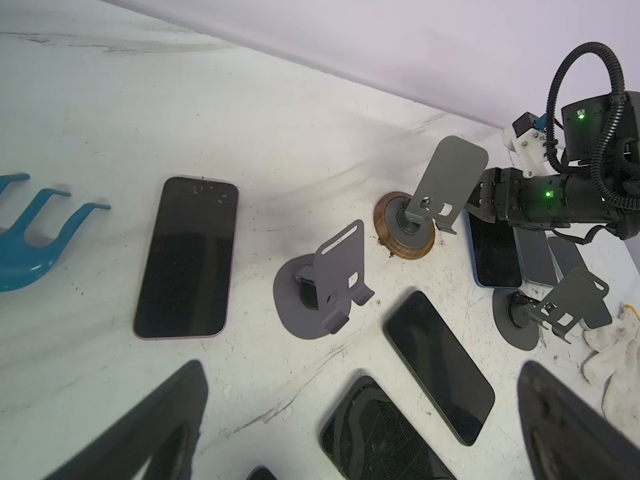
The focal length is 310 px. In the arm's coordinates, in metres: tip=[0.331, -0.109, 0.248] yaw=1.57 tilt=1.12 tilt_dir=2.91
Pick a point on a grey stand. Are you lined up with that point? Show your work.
Grey stand: pixel (319, 282)
Spot straight below the gripper: (256, 411)
Offset right in the image ≈ 0.021 m
Offset up in the image ≈ 0.080 m
Image right, in the arm's axes = (cos(yaw), sin(yaw)) = (cos(1.57), sin(1.57)) = (0.001, 1.000)
Image up, in the arm's axes = (-sin(yaw), cos(yaw)) = (-1.000, 0.001)
Move = offset right × image right + offset up × image up = 0.021 × (0.001, 1.000) + 0.080 × (-1.000, 0.001) = (-0.080, 0.021) m
Target = tip + move = (0.331, -0.109) + (-0.080, 0.021) = (0.251, -0.088) m
Distance to move = √((-0.080)² + 0.021²) = 0.083 m
Lined up (within 0.02 m)? 0.083 ≥ 0.02, so no
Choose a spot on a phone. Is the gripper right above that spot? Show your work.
Phone: pixel (184, 290)
Spot straight below the gripper: (256, 411)
Offset right in the image ≈ -0.081 m
Offset up in the image ≈ 0.086 m
Image right, in the arm's axes = (cos(yaw), sin(yaw)) = (cos(1.57), sin(1.57)) = (0.001, 1.000)
Image up, in the arm's axes = (-sin(yaw), cos(yaw)) = (-1.000, 0.001)
Move = offset right × image right + offset up × image up = -0.081 × (0.001, 1.000) + 0.086 × (-1.000, 0.001) = (-0.086, -0.081) m
Target = tip + move = (0.331, -0.109) + (-0.086, -0.081) = (0.245, -0.190) m
Distance to move = √((-0.086)² + (-0.081)²) = 0.118 m
Lined up (within 0.02 m)? 0.118 ≥ 0.02, so no
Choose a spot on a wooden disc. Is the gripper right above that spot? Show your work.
Wooden disc: pixel (399, 250)
Spot straight below the gripper: (256, 411)
Offset right in the image ≈ 0.144 m
Offset up in the image ≈ 0.165 m
Image right, in the arm's axes = (cos(yaw), sin(yaw)) = (cos(1.57), sin(1.57)) = (0.001, 1.000)
Image up, in the arm's axes = (-sin(yaw), cos(yaw)) = (-1.000, 0.001)
Move = offset right × image right + offset up × image up = 0.144 × (0.001, 1.000) + 0.165 × (-1.000, 0.001) = (-0.165, 0.144) m
Target = tip + move = (0.331, -0.109) + (-0.165, 0.144) = (0.166, 0.035) m
Distance to move = √((-0.165)² + 0.144²) = 0.219 m
Lined up (within 0.02 m)? 0.219 ≥ 0.02, so no
